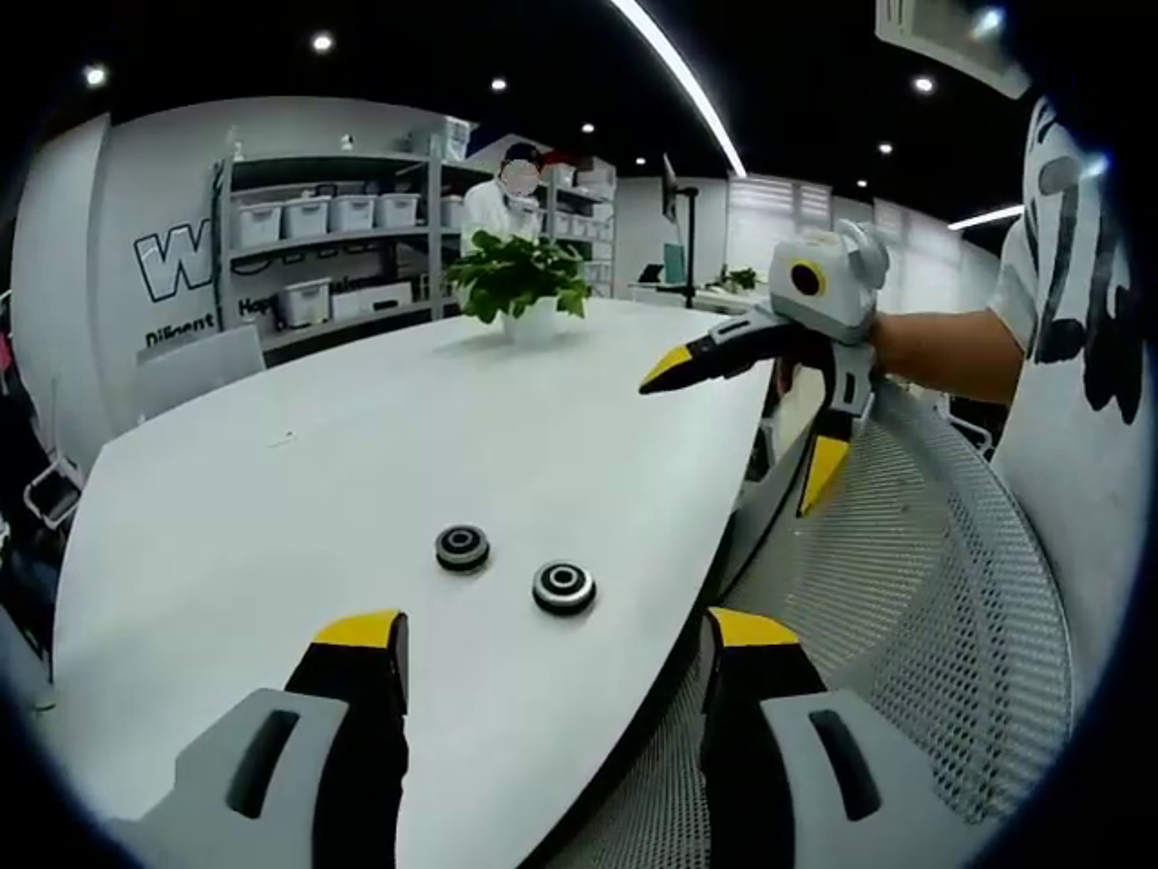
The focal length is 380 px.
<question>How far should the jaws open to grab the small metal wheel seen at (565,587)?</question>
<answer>4.3 cm</answer>
